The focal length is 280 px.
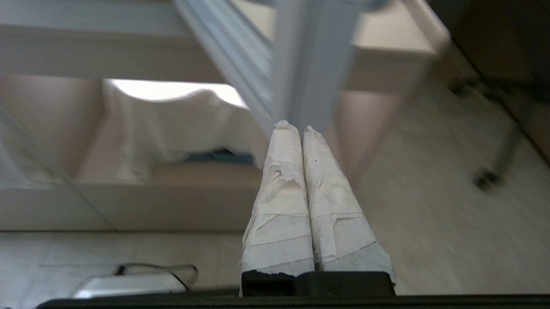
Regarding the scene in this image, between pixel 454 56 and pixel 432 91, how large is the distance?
0.48m

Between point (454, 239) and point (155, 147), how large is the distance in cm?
132.8

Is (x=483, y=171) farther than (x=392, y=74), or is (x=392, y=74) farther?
(x=483, y=171)

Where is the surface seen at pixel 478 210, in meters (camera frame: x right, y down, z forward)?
(0.999, 0.278, 1.365)

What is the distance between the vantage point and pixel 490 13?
190.5 centimetres

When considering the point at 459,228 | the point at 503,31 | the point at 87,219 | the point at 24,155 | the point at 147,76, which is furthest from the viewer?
the point at 503,31

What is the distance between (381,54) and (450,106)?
154.4 centimetres

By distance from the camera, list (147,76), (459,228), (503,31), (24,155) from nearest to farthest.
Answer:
(147,76) → (24,155) → (459,228) → (503,31)

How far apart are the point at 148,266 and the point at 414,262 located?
110.7cm

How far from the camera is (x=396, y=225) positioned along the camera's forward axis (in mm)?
1289

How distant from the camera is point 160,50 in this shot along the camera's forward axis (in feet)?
1.52

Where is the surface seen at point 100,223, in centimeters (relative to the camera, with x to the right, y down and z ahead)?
(-67.3, 26.4, 105.6)

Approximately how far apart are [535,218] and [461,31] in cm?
150.4

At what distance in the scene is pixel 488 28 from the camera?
1.93m

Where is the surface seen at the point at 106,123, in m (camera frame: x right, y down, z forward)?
(-0.577, -0.105, 0.942)

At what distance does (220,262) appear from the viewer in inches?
43.66

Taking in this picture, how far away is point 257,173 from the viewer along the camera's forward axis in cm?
89.0

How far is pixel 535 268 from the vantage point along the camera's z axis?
4.013 feet

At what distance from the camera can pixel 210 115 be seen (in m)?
0.75

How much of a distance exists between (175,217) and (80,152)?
37.7cm

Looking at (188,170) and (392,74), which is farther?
(188,170)

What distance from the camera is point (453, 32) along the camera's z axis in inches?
86.57

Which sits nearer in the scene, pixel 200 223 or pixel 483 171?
pixel 200 223
